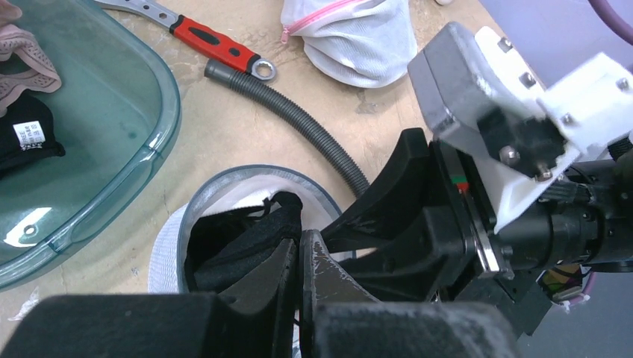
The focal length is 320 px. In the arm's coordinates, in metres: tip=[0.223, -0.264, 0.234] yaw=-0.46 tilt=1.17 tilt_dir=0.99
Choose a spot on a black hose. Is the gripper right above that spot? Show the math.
Black hose: at (238, 81)
Going straight down, the gripper lands at: (256, 266)
Error right in the image ~ -0.038 m
Error up in the image ~ 0.209 m
Image right, in the arm's axes = (cos(yaw), sin(yaw)) = (cos(-0.46), sin(-0.46)) = (0.896, -0.444)
Image up, in the arm's axes = (-sin(yaw), cos(yaw)) = (0.444, 0.896)
Move = error right * image right + error up * image up = -0.038 * (0.896, -0.444) + 0.209 * (0.444, 0.896) = (0.059, 0.204) m
New position = tip + move = (0.223, -0.264) + (0.059, 0.204) = (0.282, -0.060) m
Distance to move = sqrt(0.059**2 + 0.204**2) = 0.212 m
Lined up (within 0.02 m)? 0.212 >= 0.02, so no
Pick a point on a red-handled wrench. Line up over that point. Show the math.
Red-handled wrench: at (207, 41)
Going straight down, the gripper lands at: (256, 266)
Error right in the image ~ -0.079 m
Error up in the image ~ 0.262 m
Image right, in the arm's axes = (cos(yaw), sin(yaw)) = (cos(-0.46), sin(-0.46)) = (0.896, -0.444)
Image up, in the arm's axes = (-sin(yaw), cos(yaw)) = (0.444, 0.896)
Move = error right * image right + error up * image up = -0.079 * (0.896, -0.444) + 0.262 * (0.444, 0.896) = (0.046, 0.270) m
New position = tip + move = (0.223, -0.264) + (0.046, 0.270) = (0.269, 0.006) m
Distance to move = sqrt(0.046**2 + 0.270**2) = 0.274 m
Already lined up (within 0.02 m)? 0.274 >= 0.02, so no
